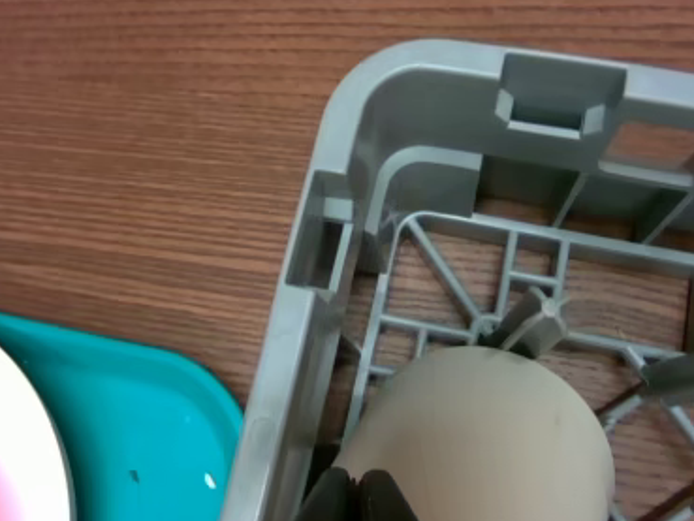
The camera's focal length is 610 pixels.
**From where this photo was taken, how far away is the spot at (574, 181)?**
187 millimeters.

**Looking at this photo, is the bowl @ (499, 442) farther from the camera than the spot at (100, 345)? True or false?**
False.

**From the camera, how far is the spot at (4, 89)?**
292 millimeters.

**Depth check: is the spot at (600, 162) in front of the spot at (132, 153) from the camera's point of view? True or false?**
True.

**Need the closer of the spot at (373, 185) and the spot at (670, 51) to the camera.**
The spot at (373, 185).

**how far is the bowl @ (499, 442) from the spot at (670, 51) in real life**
209 millimeters.

